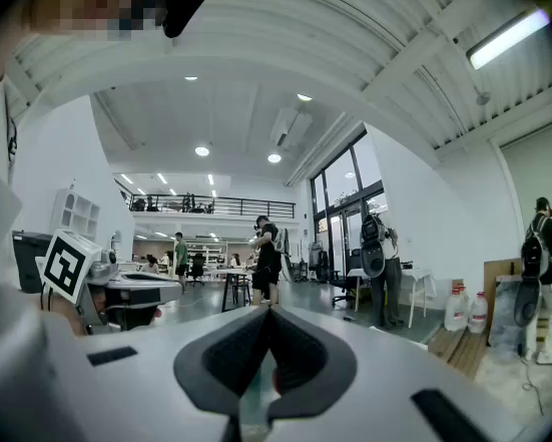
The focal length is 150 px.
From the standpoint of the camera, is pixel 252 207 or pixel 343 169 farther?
pixel 252 207

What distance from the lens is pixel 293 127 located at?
477.9 cm

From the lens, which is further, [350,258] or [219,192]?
[219,192]

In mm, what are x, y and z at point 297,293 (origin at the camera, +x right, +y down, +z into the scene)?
(597, 2001, 3918)

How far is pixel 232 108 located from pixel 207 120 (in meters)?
1.080

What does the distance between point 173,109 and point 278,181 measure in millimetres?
5531

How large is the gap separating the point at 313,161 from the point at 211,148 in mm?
4375

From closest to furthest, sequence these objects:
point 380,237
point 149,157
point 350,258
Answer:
point 380,237 < point 350,258 < point 149,157

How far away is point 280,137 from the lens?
4.692 metres

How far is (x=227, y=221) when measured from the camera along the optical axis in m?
6.308

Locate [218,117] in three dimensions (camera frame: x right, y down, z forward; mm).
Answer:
(-2017, -3758, 4724)

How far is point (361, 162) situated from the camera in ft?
13.602

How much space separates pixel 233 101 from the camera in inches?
165.89

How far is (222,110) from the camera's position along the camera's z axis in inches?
176.52

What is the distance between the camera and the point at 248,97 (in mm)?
4130

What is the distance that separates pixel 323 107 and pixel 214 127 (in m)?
3.957

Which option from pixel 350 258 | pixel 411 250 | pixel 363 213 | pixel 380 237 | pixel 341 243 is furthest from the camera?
pixel 341 243

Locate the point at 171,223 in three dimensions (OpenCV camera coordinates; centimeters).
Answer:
(-445.9, 3.3, 570.0)

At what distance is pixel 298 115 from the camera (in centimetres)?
435.1

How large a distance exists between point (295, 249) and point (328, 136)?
16.089 feet

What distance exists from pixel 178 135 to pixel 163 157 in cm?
170.3

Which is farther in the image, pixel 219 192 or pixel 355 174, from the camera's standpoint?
pixel 219 192

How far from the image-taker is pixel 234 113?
15.275 feet
